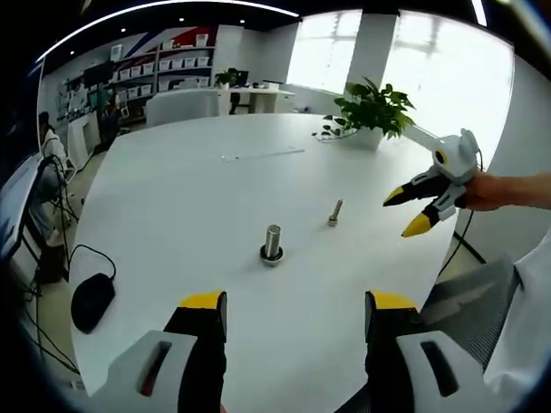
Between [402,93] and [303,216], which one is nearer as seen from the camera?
[303,216]

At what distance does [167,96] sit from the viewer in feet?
2.541

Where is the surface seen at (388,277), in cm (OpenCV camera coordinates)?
(19.8, 12.7, 28.2)

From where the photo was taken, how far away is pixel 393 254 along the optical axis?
1.072 ft

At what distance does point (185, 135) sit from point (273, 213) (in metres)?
0.581

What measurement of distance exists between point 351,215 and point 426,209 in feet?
0.628

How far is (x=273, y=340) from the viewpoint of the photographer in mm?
196

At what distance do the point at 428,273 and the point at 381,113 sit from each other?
0.761m

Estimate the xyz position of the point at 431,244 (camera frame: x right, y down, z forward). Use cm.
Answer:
(39.2, 9.5, 36.0)

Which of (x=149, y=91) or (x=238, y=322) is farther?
(x=149, y=91)

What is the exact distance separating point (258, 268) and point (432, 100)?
2.928 meters

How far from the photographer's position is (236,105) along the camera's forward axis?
302.5 centimetres

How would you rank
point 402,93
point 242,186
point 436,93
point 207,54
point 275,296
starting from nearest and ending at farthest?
point 275,296 < point 242,186 < point 402,93 < point 436,93 < point 207,54

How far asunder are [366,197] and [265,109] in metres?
2.911

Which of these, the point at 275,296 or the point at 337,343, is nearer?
the point at 337,343

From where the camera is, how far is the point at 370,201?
46.9 centimetres

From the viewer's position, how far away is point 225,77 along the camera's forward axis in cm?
247.4

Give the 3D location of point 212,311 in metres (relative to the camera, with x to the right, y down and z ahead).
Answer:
(-0.032, 0.051, 0.082)

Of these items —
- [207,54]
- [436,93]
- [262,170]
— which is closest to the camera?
[262,170]

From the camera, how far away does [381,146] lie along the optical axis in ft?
3.240

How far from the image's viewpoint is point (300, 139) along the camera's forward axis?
0.787 meters

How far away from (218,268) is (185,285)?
0.059 m

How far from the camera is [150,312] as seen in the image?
19.2 cm
